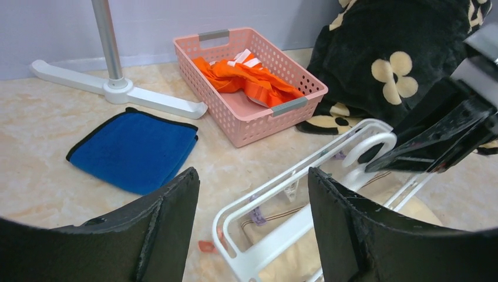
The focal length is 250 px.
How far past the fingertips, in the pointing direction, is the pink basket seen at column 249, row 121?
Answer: 21.4 centimeters
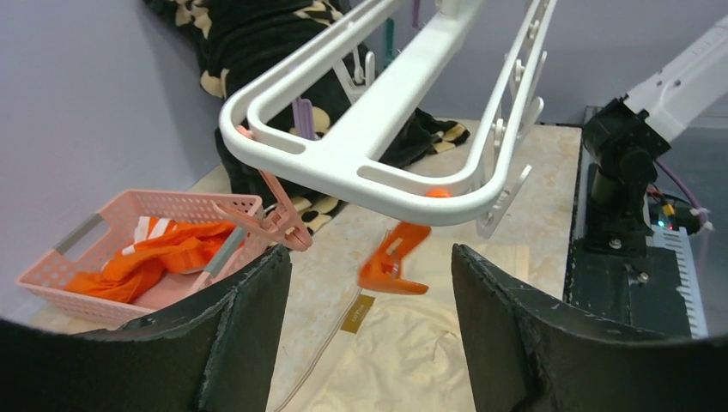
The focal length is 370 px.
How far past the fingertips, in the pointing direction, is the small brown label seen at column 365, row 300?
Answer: 13.4 centimeters
